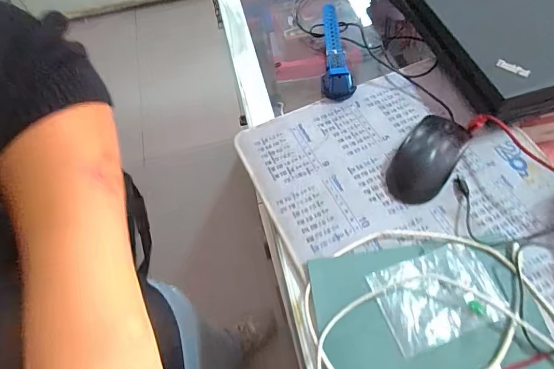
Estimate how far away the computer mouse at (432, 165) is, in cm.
42.1
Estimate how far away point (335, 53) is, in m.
0.504
